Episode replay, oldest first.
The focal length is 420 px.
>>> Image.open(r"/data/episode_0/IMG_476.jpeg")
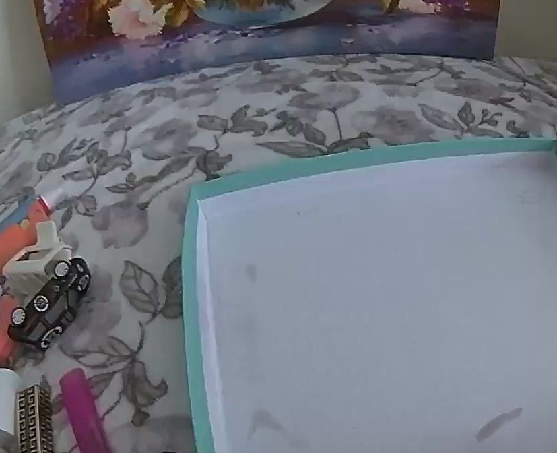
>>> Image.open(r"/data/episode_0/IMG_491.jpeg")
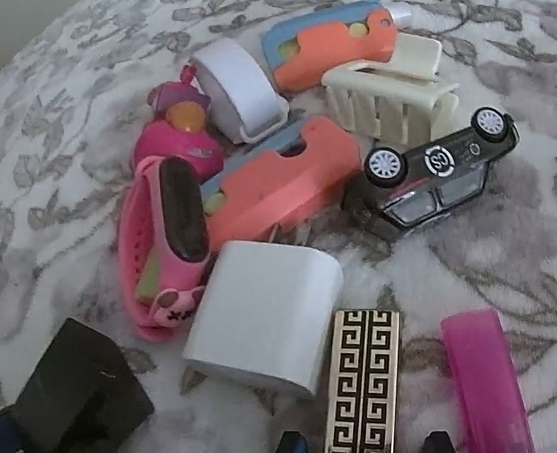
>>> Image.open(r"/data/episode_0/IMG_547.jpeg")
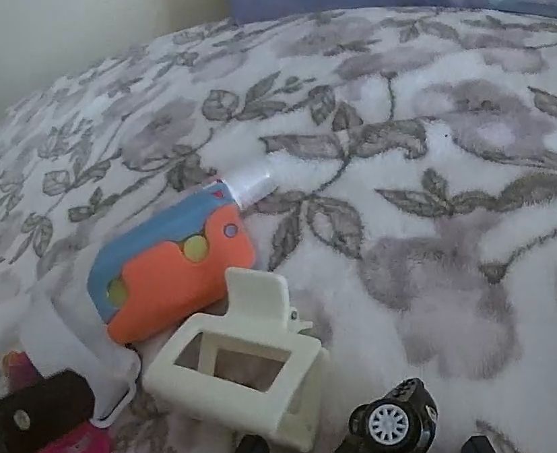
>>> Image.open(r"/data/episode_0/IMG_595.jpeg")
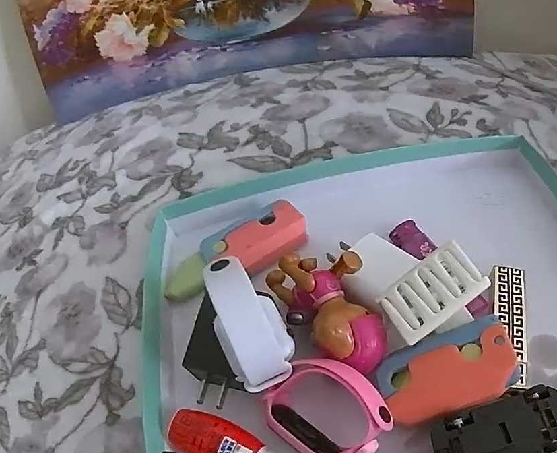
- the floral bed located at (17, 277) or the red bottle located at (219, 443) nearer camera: The red bottle
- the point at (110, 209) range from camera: 37.5 centimeters
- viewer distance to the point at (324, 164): 29.6 centimeters
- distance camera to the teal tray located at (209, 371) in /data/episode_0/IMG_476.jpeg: 21.0 centimeters
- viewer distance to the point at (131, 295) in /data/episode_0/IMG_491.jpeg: 15.7 centimeters
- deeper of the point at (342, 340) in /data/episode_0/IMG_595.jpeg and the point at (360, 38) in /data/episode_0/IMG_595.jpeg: The point at (360, 38) in /data/episode_0/IMG_595.jpeg
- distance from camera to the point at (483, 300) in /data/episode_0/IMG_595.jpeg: 20.2 centimeters
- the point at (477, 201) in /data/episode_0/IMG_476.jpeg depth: 27.5 centimeters
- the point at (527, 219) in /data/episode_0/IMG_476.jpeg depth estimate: 25.8 centimeters
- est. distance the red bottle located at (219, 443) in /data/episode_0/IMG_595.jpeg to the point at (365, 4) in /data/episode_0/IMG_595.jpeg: 47.6 centimeters
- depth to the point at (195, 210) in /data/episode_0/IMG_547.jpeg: 15.7 centimeters
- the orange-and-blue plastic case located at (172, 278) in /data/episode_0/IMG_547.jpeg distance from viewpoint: 15.4 centimeters
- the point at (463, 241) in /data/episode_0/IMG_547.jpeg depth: 14.5 centimeters
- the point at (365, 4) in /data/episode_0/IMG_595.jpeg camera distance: 44.5 centimeters
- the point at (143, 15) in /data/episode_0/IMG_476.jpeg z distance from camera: 46.5 centimeters
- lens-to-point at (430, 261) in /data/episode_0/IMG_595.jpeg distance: 19.1 centimeters
